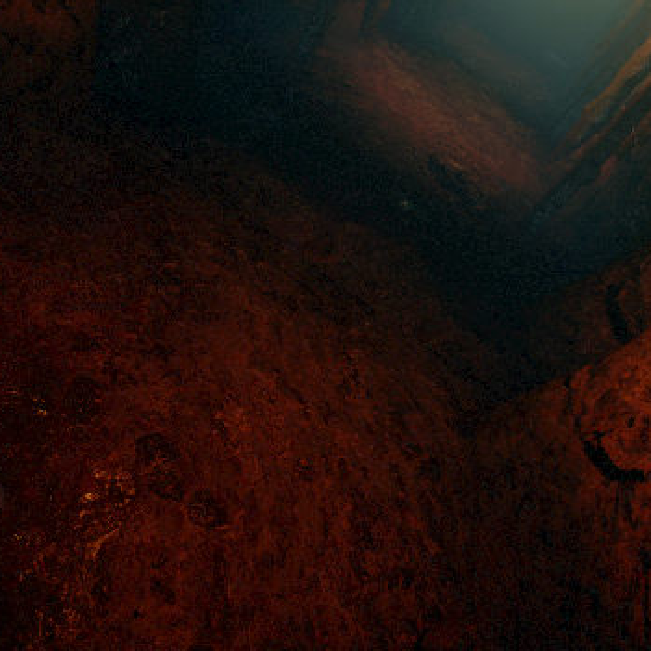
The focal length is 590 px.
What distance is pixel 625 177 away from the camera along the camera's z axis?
9265mm

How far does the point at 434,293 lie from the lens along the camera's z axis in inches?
235

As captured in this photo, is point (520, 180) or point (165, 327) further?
point (520, 180)

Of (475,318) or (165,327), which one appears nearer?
(165,327)

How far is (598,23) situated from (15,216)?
1251 inches

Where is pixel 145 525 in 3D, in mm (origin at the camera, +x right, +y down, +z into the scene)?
(-863, 958, 2699)

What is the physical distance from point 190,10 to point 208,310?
3333 millimetres

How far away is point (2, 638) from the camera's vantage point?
2160 mm

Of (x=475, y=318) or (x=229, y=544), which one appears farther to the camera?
(x=475, y=318)

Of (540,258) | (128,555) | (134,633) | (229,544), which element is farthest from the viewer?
(540,258)

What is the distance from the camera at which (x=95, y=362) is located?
10.9ft

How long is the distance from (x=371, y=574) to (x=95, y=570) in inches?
61.5

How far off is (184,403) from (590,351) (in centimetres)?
360

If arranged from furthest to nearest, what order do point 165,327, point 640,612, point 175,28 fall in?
1. point 175,28
2. point 165,327
3. point 640,612

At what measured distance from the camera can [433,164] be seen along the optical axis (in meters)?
8.78

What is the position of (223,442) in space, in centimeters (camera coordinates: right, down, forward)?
(-60, 68, 332)

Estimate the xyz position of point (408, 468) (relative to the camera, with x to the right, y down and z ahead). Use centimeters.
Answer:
(55, 98, 409)

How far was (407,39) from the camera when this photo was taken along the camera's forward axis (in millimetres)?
13893

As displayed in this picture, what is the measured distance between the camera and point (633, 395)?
13.0 feet

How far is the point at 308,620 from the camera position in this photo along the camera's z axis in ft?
9.34

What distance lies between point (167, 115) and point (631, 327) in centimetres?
457

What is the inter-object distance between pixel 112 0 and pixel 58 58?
1265 mm

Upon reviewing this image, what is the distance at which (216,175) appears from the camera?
18.1 feet
